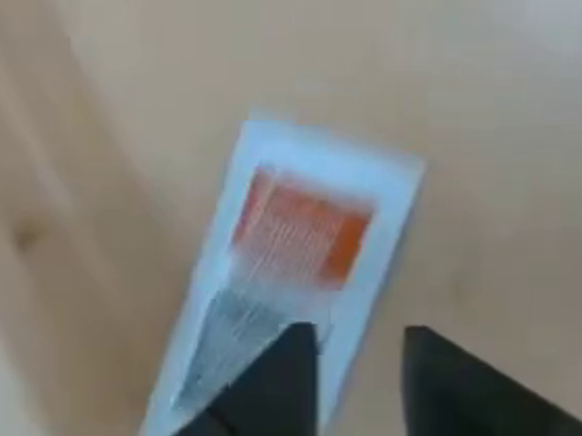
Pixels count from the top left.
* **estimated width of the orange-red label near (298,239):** 2.1 cm
